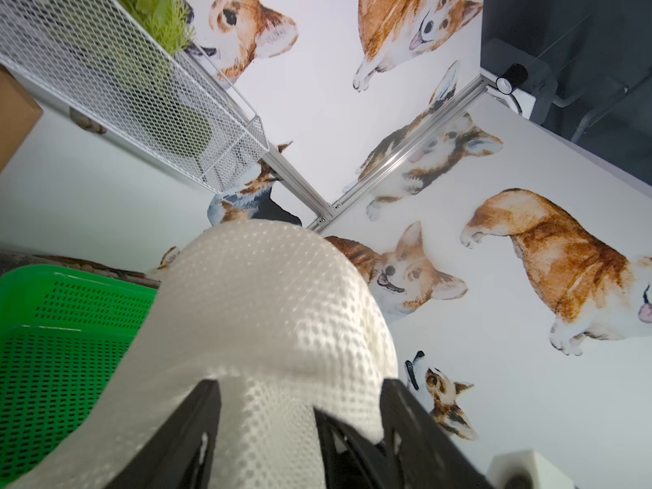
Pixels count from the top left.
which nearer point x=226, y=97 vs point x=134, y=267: point x=226, y=97
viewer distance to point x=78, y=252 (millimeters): 500
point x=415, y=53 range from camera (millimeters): 596
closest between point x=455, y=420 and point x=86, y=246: point x=86, y=246
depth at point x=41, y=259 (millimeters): 461
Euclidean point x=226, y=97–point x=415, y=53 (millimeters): 418
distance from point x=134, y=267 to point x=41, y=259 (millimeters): 165
